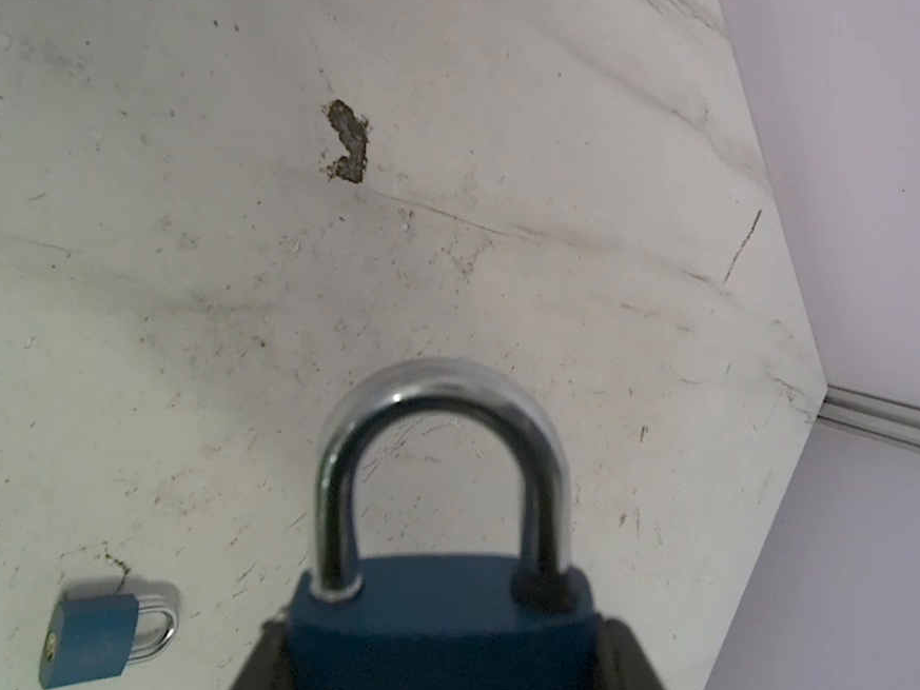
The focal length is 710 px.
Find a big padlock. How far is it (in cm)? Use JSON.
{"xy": [442, 648], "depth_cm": 8.2}
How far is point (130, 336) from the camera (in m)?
0.24
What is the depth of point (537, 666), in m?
0.08
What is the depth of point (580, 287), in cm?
40.7
